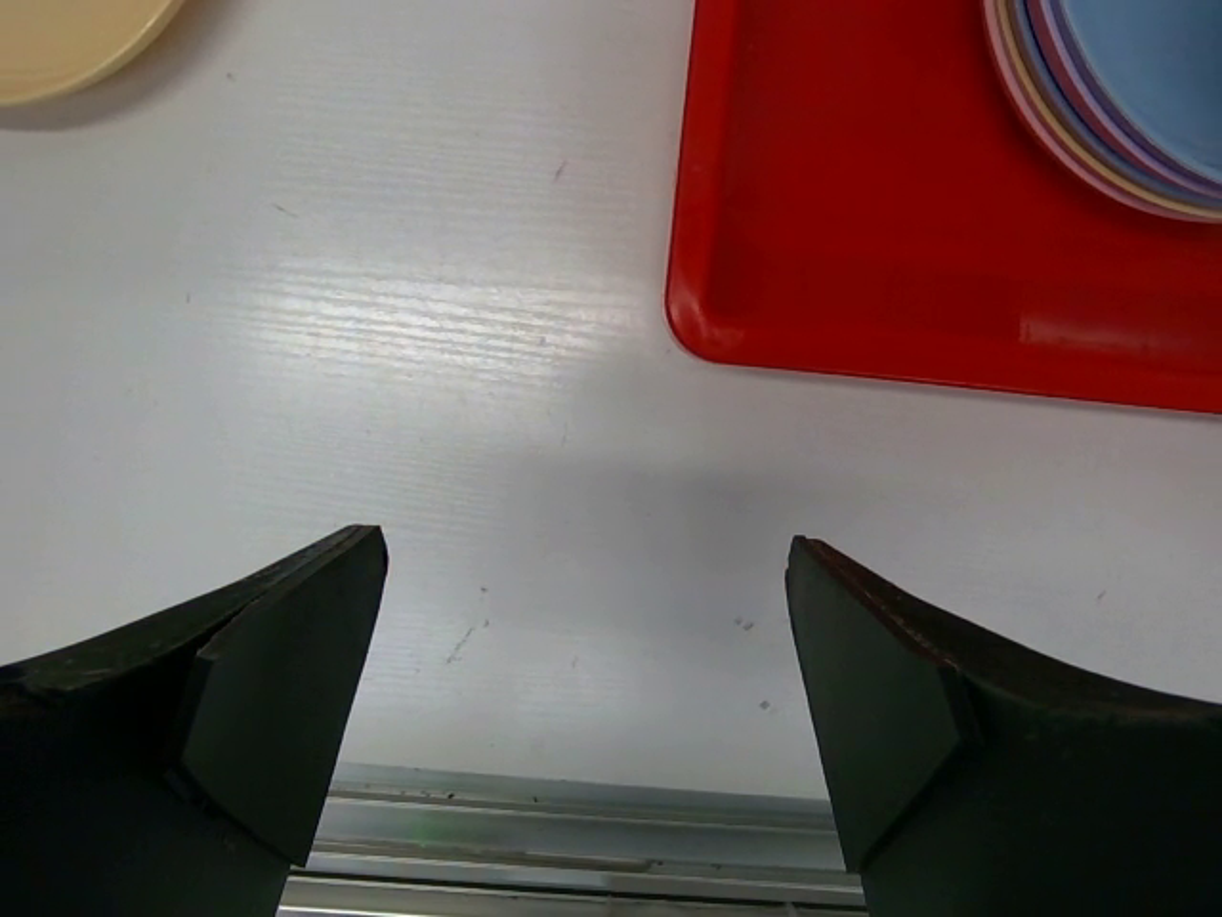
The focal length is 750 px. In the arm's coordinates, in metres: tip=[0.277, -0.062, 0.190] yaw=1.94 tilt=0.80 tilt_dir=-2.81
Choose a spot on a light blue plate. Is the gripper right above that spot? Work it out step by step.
Light blue plate: at (1152, 52)
Going straight down, the gripper lands at: (583, 468)
Gap right in the picture ≈ 0.205 m
Gap up in the picture ≈ 0.158 m
Picture right, in the arm's axes = (cos(yaw), sin(yaw)) = (cos(1.94), sin(1.94)) = (-0.361, 0.933)
Picture up, in the arm's axes = (-sin(yaw), cos(yaw)) = (-0.933, -0.361)
Move = gap right × picture right + gap up × picture up = 0.205 × (-0.361, 0.933) + 0.158 × (-0.933, -0.361) = (-0.221, 0.134) m
Target = tip + move = (0.277, -0.062) + (-0.221, 0.134) = (0.056, 0.072) m
Length of the move = √((-0.221)² + 0.134²) = 0.258 m
Lined up (within 0.02 m)? 0.258 ≥ 0.02, so no
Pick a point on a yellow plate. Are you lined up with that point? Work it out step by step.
Yellow plate: at (62, 46)
Going straight down, the gripper lands at: (583, 468)
Gap right in the picture ≈ -0.208 m
Gap up in the picture ≈ 0.168 m
Picture right, in the arm's axes = (cos(yaw), sin(yaw)) = (cos(1.94), sin(1.94)) = (-0.361, 0.933)
Picture up, in the arm's axes = (-sin(yaw), cos(yaw)) = (-0.933, -0.361)
Move = gap right × picture right + gap up × picture up = -0.208 × (-0.361, 0.933) + 0.168 × (-0.933, -0.361) = (-0.082, -0.255) m
Target = tip + move = (0.277, -0.062) + (-0.082, -0.255) = (0.195, -0.317) m
Length of the move = √((-0.082)² + (-0.255)²) = 0.268 m
Lined up (within 0.02 m)? 0.268 ≥ 0.02, so no
